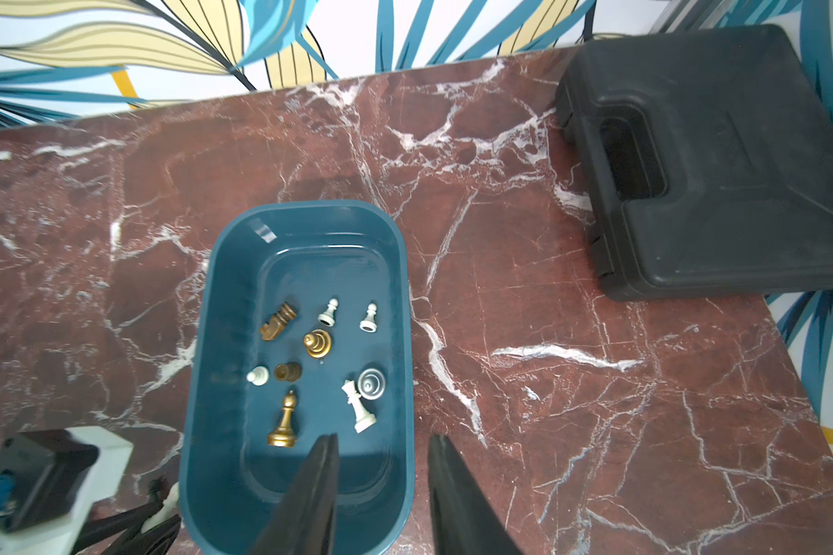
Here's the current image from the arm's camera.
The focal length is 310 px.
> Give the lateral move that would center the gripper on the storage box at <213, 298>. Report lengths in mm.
141 mm to the left, roughly.
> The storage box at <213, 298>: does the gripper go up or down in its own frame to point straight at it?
It's down in the gripper's frame.
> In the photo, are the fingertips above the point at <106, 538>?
Yes.
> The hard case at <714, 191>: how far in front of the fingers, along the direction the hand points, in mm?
Looks like 189 mm.
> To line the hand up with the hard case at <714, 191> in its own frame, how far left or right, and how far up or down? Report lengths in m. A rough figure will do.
Move the gripper 0.27 m to the right and 0.03 m up.
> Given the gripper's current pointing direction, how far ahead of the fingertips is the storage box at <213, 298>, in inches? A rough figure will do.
I'd say 6 in.
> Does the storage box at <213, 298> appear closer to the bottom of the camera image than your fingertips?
No.
